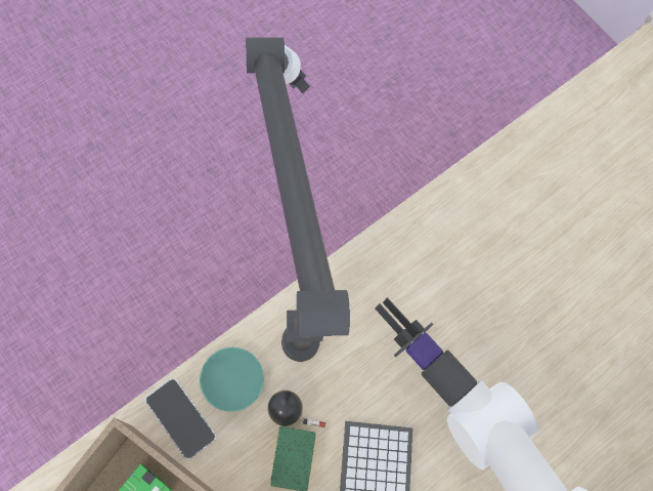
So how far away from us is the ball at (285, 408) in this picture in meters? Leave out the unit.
1.33
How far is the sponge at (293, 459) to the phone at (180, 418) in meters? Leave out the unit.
0.23
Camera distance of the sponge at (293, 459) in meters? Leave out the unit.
1.33
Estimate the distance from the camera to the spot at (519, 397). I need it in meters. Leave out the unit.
1.26
